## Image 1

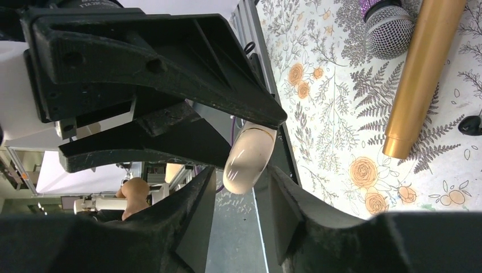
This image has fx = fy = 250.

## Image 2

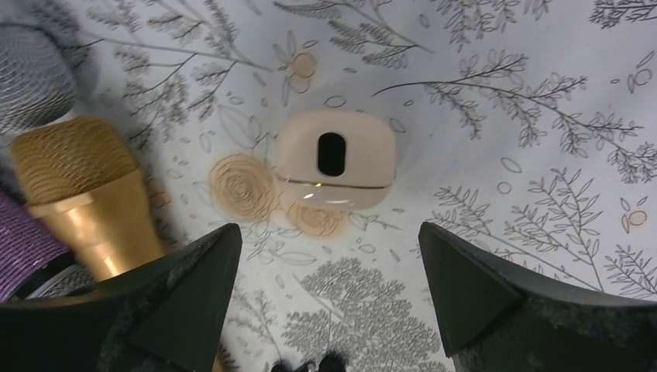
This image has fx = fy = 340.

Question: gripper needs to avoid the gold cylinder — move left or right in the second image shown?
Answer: Right

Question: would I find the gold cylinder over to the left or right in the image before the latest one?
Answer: Right

